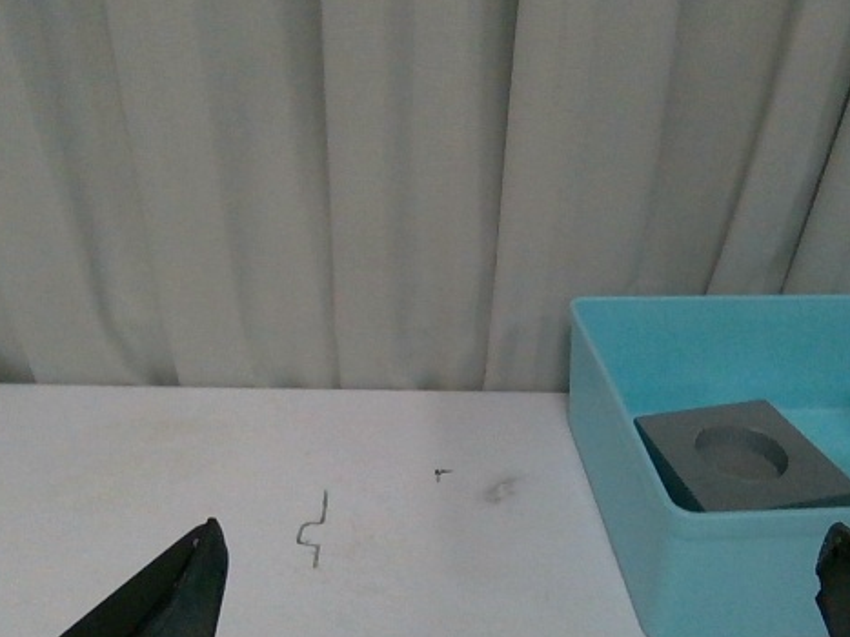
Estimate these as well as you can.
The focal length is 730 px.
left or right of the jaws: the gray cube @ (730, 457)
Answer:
Hmm, right.
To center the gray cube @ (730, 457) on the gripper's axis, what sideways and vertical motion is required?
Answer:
It's 16.1cm to the right and 18.3cm down.
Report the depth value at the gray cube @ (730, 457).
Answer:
Close to 42.4cm.
